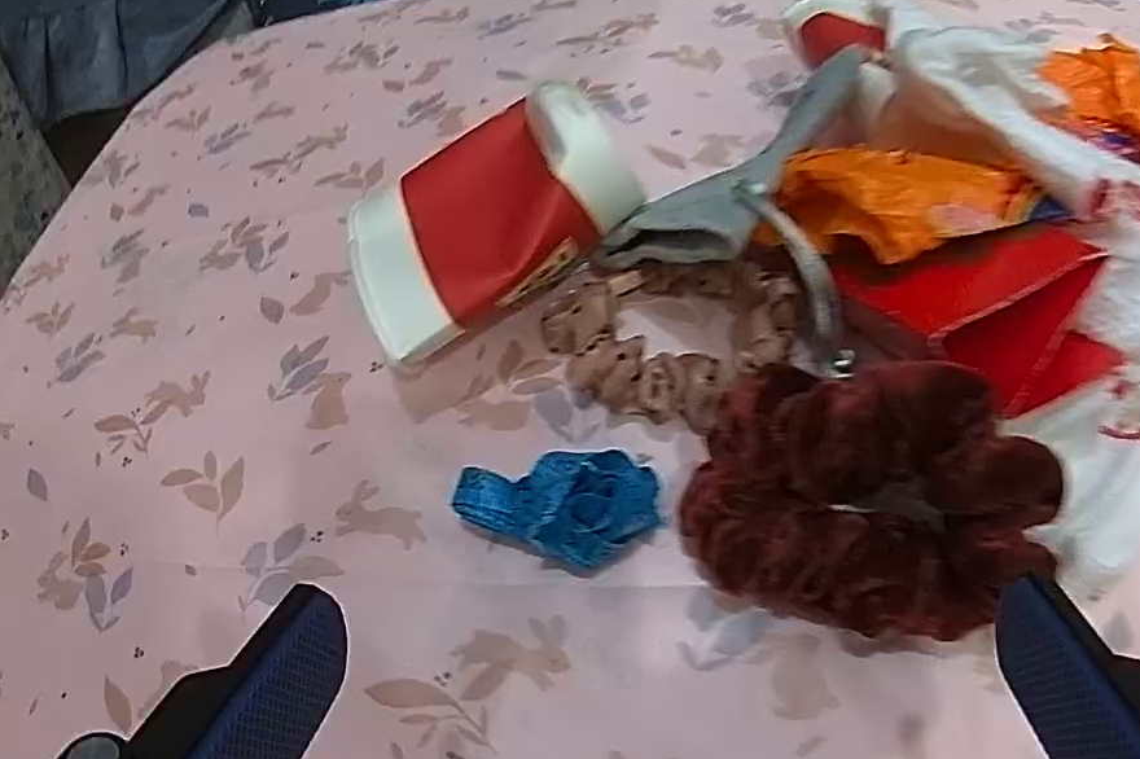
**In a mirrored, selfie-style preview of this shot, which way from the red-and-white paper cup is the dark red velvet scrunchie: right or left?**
Left

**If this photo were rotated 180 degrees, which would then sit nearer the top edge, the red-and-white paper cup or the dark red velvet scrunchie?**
The dark red velvet scrunchie

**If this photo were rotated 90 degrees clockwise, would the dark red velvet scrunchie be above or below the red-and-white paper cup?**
Below

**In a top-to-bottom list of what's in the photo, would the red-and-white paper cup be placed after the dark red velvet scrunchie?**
No

